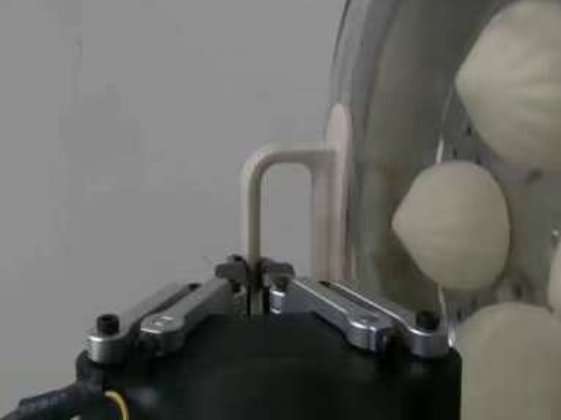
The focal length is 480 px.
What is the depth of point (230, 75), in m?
0.504
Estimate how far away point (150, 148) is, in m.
0.508
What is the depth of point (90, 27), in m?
0.498
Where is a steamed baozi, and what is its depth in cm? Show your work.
Position in the image: (451, 215)
Edges: (422, 172), (494, 280)
Size in the image = √((494 − 422)² + (280 − 172)²) = 130 px
Physical size ≈ 7.3 cm
Depth = focal length × physical size ÷ size in the image = 480 × 7.3 ÷ 130 = 27.0 cm
